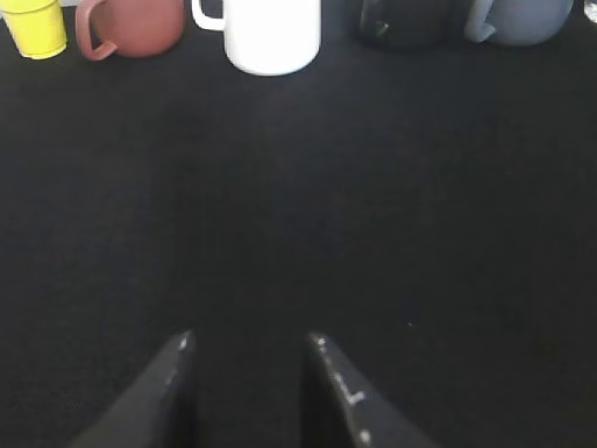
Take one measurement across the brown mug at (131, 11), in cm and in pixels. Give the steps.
Physical size ≈ 10.5 cm
Edges: (76, 11), (184, 11)
Apparent size = 184 - 76 = 108 px
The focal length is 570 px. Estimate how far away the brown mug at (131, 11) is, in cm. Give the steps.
Distance from the camera = focal length · physical size / apparent size = 570 · 10.5 / 108 = 55.4 cm
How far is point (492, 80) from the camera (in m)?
0.480
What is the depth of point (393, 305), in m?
0.333
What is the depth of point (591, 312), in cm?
32.2
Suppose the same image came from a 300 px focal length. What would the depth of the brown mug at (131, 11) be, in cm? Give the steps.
Distance from the camera = focal length · physical size / apparent size = 300 · 10.5 / 108 = 29.2 cm
